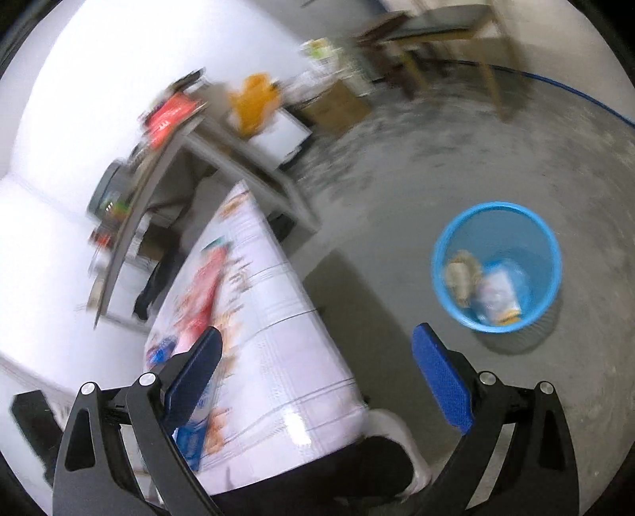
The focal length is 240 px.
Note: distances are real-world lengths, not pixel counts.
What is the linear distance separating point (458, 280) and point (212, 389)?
450 millimetres

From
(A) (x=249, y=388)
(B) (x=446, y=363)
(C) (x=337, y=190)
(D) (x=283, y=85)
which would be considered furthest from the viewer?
(D) (x=283, y=85)

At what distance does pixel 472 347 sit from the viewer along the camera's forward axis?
1.584 ft

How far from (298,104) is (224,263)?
127.7cm

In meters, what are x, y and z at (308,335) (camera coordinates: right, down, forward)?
(-0.006, 0.078, 0.254)

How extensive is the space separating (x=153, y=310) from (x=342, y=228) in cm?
114.0

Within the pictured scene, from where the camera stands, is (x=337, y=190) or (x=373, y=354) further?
(x=337, y=190)

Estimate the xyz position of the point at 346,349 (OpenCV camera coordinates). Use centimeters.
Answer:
(10.1, 27.3, 73.9)

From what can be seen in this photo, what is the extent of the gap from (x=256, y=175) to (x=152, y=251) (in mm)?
993

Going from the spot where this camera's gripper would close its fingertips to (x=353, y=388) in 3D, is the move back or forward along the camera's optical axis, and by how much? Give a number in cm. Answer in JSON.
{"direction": "forward", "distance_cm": 8.3}

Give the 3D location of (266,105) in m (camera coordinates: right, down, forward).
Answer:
(-0.326, -1.058, 1.382)

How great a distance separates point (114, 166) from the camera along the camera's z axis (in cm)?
68.4

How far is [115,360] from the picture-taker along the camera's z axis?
123.4 centimetres

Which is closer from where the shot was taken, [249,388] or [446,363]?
[446,363]

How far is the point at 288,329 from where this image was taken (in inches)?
10.31

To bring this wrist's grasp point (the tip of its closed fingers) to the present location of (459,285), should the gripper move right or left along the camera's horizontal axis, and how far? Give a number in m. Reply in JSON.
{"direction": "right", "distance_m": 0.272}

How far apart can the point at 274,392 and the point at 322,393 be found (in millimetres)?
49

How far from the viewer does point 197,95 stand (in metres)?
1.365

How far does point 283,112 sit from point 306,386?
164.1 centimetres

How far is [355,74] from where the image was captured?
1241mm

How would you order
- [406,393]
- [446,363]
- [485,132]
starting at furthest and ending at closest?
1. [485,132]
2. [406,393]
3. [446,363]

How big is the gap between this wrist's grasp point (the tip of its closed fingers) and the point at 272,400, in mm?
133

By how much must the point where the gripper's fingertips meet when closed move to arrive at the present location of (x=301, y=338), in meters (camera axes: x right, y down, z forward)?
(-0.015, 0.044, 0.123)

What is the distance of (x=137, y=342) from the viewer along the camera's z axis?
4.907ft

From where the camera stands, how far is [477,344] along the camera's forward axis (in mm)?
477

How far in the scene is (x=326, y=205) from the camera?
1.119 m
